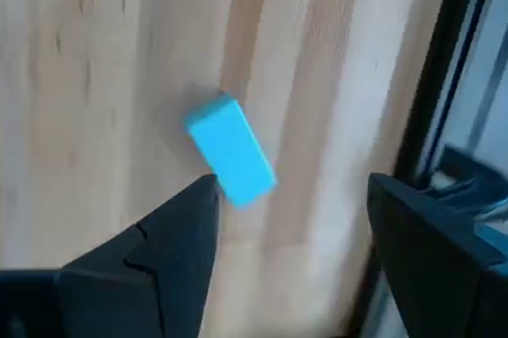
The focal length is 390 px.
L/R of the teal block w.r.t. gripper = left
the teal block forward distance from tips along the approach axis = 93 mm
